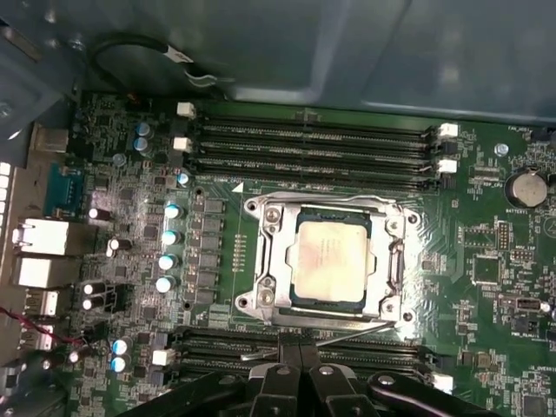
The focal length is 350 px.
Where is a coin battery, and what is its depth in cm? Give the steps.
Position in the image: (526, 186)
Edge pixels: (507, 199), (547, 179)
Size in the image = sqrt((547 - 507)^2 + (199 - 179)^2) = 45 px
Physical size ≈ 2.5 cm
Depth = focal length * physical size / size in the image = 350 * 2.5 / 45 = 19.4 cm
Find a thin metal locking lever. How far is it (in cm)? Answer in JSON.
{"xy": [357, 334], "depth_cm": 19.3}
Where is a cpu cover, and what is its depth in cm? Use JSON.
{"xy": [265, 252], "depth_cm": 19.5}
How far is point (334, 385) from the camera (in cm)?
10.1
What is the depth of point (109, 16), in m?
0.140
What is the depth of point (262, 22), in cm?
13.9
